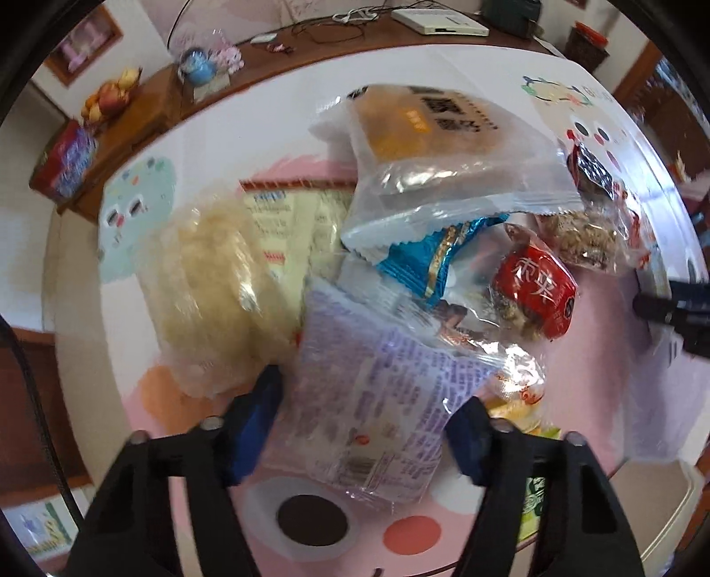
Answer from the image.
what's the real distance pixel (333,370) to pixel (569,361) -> 14 cm
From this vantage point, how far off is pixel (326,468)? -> 9 cm
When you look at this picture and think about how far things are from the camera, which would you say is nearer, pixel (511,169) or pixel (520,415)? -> pixel (511,169)
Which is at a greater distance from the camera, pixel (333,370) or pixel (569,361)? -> pixel (569,361)
